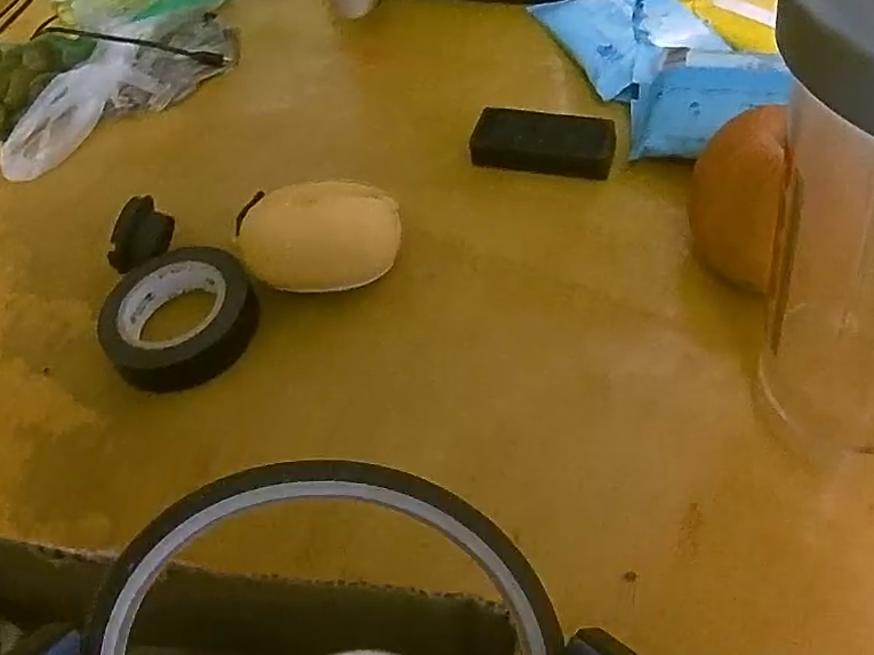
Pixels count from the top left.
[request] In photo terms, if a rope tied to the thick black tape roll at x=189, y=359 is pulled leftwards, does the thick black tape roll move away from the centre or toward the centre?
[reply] Away from the centre.
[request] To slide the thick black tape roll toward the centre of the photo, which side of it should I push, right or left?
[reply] Left.
